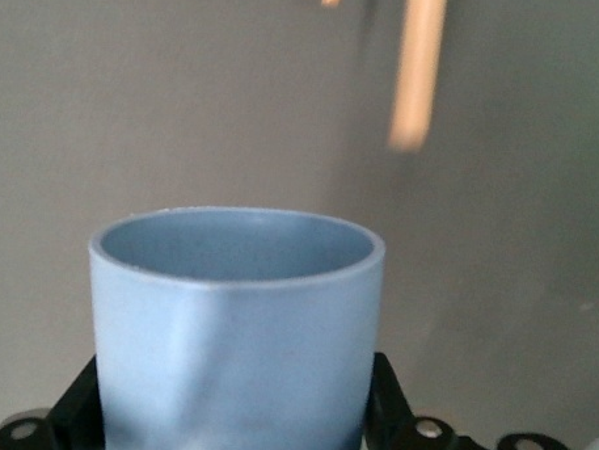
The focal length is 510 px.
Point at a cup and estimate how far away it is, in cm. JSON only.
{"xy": [237, 312], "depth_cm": 9.9}
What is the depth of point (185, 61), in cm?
47.2
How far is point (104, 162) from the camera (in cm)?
53.4
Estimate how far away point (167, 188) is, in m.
0.551
